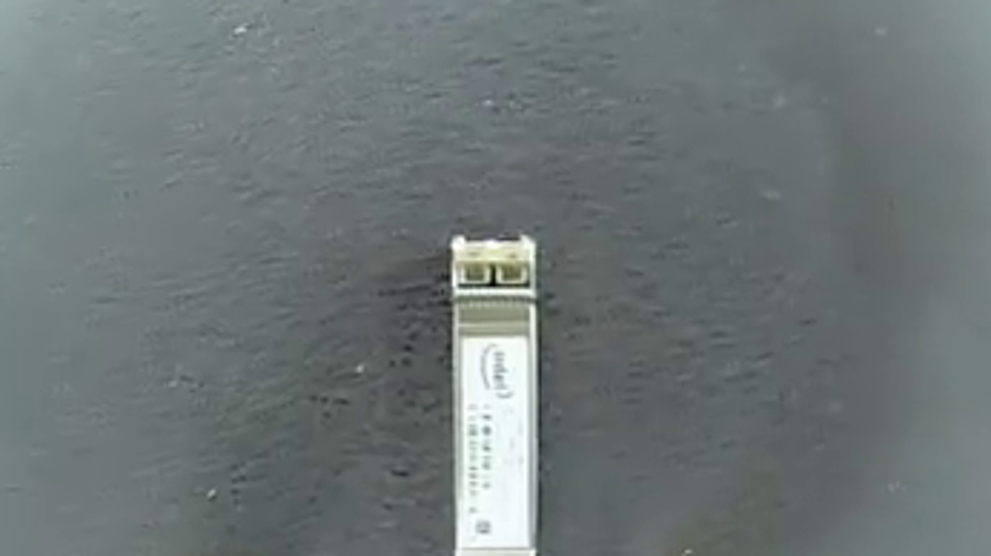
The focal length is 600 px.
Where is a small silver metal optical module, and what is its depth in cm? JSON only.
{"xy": [494, 399], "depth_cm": 10.0}
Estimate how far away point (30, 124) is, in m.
0.118
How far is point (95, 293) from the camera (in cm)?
11.4
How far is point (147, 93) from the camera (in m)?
0.116
